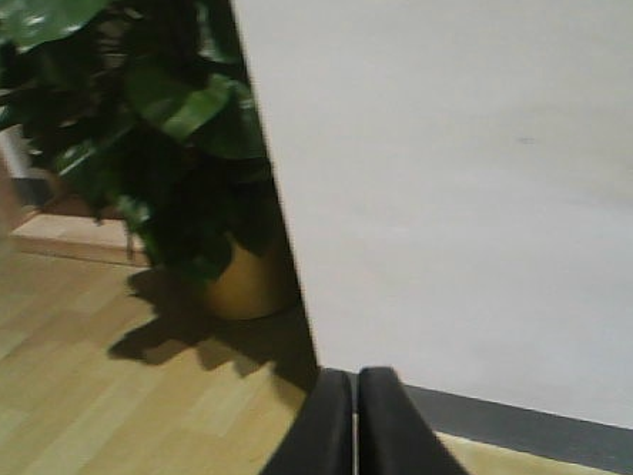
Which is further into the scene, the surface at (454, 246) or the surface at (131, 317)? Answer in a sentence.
Of the surface at (454, 246) and the surface at (131, 317), the more remote from the camera is the surface at (131, 317).

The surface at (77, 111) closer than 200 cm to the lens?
Yes

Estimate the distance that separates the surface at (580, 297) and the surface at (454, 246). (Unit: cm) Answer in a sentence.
The distance from the surface at (580, 297) to the surface at (454, 246) is 20.7 cm.

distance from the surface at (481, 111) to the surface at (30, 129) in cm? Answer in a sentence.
distance from the surface at (481, 111) to the surface at (30, 129) is roughly 98.1 cm

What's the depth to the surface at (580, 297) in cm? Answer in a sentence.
Relative to the camera, the surface at (580, 297) sits at a depth of 106.1 cm.

